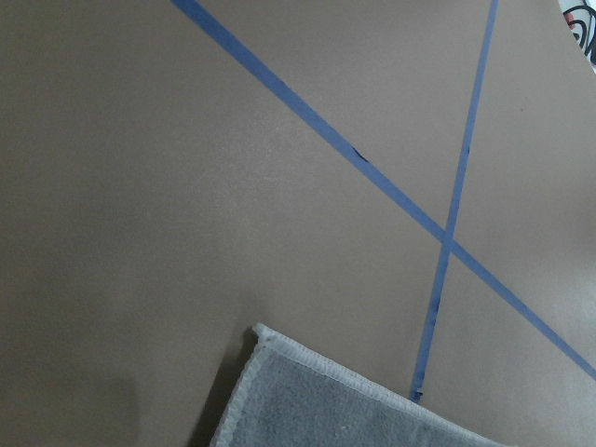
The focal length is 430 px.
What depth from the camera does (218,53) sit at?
0.205 m

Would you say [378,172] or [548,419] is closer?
[378,172]

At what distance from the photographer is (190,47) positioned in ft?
0.643

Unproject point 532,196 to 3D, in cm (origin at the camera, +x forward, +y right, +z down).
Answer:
(40.1, 21.7, -2.7)

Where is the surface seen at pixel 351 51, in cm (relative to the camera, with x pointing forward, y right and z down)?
(26.6, 3.3, -10.7)

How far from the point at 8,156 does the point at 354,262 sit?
167mm

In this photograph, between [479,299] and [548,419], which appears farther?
[548,419]

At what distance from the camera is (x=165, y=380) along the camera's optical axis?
169mm

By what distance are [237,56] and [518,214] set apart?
28.7cm

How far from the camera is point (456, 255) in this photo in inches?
12.13

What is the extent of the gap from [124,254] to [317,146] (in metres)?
0.118

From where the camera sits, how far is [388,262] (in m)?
0.262

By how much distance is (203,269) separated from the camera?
18.6 centimetres

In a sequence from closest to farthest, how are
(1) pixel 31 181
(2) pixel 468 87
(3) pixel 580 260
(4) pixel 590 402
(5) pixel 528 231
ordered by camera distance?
1. (1) pixel 31 181
2. (2) pixel 468 87
3. (5) pixel 528 231
4. (4) pixel 590 402
5. (3) pixel 580 260

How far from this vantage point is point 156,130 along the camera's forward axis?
181 millimetres

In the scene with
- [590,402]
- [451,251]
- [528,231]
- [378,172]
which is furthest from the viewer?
[590,402]

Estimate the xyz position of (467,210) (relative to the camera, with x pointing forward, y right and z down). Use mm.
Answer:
(325, 127, -11)

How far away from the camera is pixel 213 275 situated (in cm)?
18.8

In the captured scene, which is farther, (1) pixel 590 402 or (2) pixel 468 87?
(1) pixel 590 402

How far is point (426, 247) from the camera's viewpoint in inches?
11.31

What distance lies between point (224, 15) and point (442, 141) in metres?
0.182

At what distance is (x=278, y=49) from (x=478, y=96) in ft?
0.684

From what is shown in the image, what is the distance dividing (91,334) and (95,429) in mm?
33
